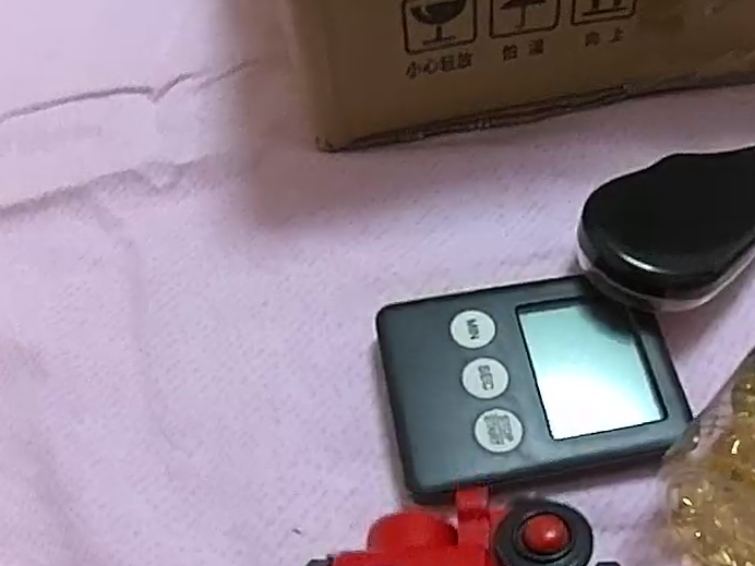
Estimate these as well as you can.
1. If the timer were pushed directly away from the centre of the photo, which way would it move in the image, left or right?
right
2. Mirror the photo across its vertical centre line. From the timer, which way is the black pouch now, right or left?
left
